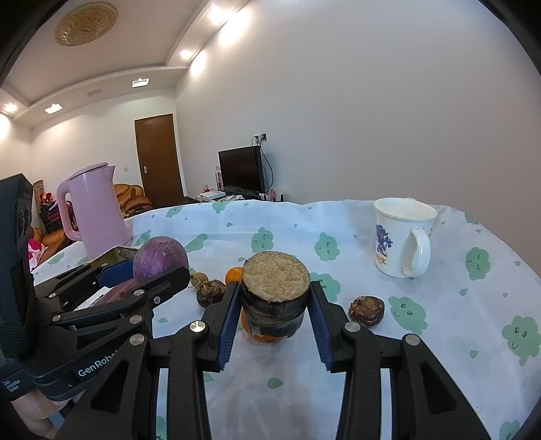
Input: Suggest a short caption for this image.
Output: Black gripper over a table of round objects
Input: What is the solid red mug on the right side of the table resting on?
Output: The mug is white, not red; it's on a patterned tablecloth.
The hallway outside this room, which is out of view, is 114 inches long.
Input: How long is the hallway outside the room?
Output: 114 inches
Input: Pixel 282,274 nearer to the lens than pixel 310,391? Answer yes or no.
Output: Yes.
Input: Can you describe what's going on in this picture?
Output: A black gripper reaches over a table with a green-patterned white cloth, where several round fruit-like items, a mug and a pinkish-purple pitcher sit, with a door and a dark screen in the room behind.
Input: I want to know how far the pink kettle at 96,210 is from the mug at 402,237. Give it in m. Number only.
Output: 0.59
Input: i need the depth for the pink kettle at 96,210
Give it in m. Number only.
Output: 0.35
